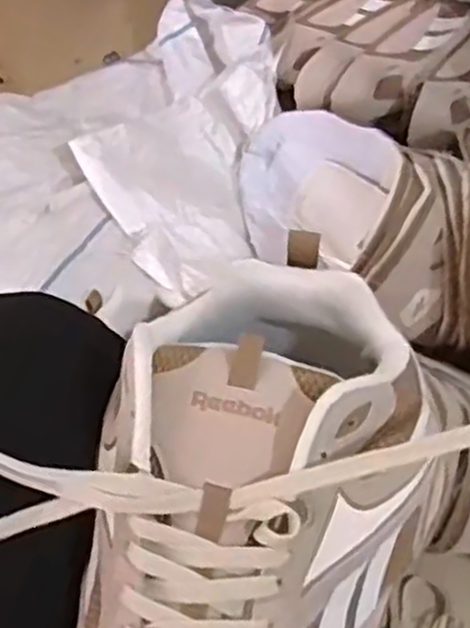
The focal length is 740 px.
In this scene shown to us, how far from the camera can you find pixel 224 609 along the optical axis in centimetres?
30.1

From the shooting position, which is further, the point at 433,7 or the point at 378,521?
the point at 433,7

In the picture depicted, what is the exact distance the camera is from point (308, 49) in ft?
2.691

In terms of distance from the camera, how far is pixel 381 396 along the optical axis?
315 mm

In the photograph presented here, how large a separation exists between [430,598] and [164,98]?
23.35 inches

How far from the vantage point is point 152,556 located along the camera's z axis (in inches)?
11.97

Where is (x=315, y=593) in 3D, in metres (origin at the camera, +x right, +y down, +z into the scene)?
(0.032, 0.112, 0.313)

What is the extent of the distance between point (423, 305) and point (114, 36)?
56.8cm

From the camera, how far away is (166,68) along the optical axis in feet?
2.895

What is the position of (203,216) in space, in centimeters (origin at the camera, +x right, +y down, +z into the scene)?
(-3.5, -10.7, 80.8)

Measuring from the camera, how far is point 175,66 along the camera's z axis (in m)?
0.880

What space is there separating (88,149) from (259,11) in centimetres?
27.6

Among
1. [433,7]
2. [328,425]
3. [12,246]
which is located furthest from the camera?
[433,7]

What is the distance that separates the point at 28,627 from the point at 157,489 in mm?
94

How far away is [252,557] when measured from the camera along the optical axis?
0.997ft

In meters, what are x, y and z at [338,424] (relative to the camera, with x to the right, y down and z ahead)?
(0.041, 0.044, 0.308)

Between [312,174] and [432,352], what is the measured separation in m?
0.221

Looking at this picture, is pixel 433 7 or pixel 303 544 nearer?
pixel 303 544

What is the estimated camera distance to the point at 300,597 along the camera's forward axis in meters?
0.308

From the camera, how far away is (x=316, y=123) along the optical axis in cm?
78.9

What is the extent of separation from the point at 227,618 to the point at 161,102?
678mm

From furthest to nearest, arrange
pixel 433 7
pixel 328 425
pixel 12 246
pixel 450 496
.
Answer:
pixel 433 7 → pixel 12 246 → pixel 450 496 → pixel 328 425

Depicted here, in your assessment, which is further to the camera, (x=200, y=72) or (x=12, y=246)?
(x=200, y=72)
